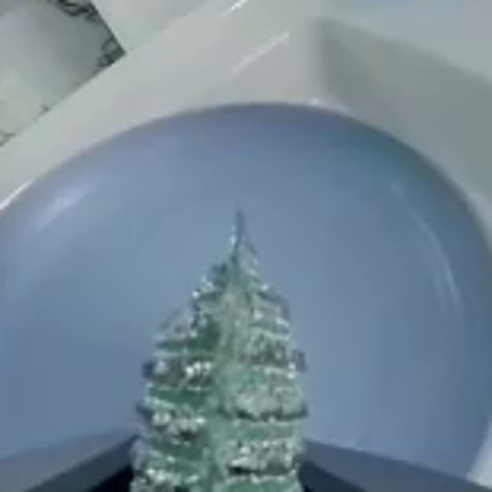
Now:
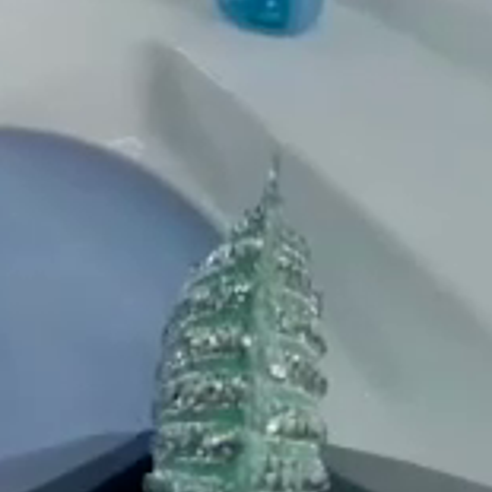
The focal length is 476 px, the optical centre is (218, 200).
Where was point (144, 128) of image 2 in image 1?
[323, 86]
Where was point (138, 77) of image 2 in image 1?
[311, 48]
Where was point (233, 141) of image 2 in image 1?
[401, 74]
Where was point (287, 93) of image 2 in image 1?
[436, 27]
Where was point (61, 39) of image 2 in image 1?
[246, 33]
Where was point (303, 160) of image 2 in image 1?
[459, 68]
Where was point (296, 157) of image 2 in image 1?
[454, 67]
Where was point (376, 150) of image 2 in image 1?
out of view
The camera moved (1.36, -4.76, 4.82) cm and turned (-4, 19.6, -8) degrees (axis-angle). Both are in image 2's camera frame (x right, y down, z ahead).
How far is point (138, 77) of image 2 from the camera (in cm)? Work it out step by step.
Match in image 1: (311, 48)
Lens distortion: small
With the camera's turn undone = (311, 48) rotated by (4, -19.6, 8) degrees = (170, 16)
Parallax in y = 16 − 77 = -61 px
Pixels from centre = 16 − 200 = -184 px
Depth = (focal length × move down − pixels from centre × move ahead) ÷ parallax = (476 × (-4.76) − (-184) × 4.82) ÷ (-61) = (-2265.76 − (-886.88)) ÷ (-61) = -1378.88 ÷ (-61) = 22.6 cm
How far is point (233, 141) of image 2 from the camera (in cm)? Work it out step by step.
Match in image 1: (401, 74)
Lens distortion: too large to triangulate
Estimated depth ≈ 19.2 cm
